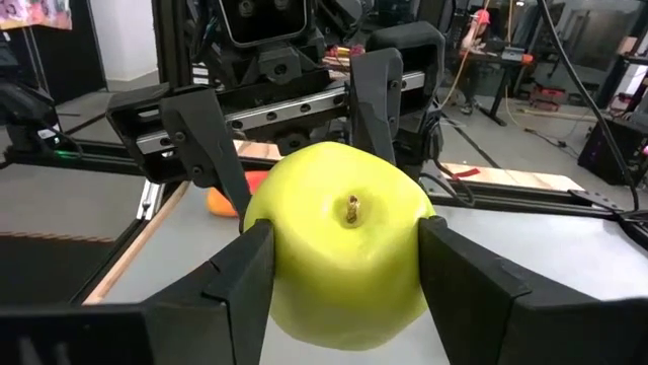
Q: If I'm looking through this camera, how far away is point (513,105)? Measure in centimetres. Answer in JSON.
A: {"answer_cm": 433.2}
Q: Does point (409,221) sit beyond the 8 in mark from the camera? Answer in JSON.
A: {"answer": false}
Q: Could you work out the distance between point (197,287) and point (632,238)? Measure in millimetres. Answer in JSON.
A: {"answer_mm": 678}
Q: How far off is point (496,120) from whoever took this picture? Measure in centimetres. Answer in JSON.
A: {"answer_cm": 398.6}
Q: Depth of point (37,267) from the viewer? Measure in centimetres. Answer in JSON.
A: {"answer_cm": 140.4}
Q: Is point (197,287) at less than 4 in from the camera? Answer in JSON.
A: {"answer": true}
